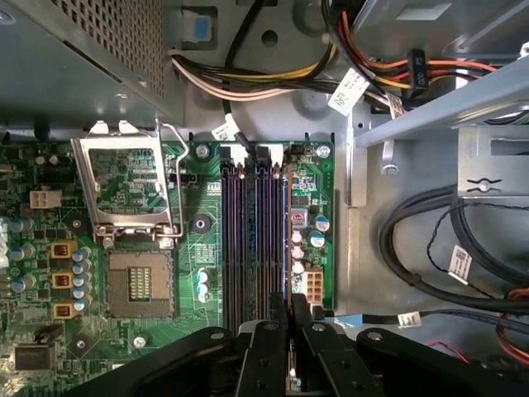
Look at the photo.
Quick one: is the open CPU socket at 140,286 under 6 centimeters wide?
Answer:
yes
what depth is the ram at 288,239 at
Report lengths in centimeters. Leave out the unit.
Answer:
18.8
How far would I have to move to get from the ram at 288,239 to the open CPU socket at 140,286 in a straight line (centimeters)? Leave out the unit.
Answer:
9.5
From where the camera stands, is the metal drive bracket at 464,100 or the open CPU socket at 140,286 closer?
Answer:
metal drive bracket
